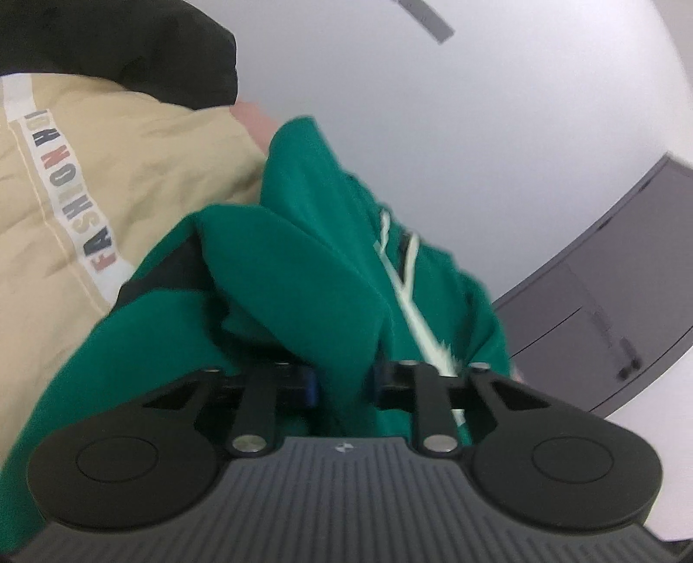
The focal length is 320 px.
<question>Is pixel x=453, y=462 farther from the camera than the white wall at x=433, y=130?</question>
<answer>No.</answer>
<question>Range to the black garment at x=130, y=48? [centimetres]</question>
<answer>19.3 centimetres.</answer>
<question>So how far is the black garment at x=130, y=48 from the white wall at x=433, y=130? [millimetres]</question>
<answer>1351 millimetres.</answer>
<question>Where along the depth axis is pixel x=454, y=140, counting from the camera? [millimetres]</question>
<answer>1334 millimetres.</answer>
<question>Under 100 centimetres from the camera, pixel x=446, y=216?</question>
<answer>No.</answer>
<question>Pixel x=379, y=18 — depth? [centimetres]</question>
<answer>107.4 centimetres.</answer>
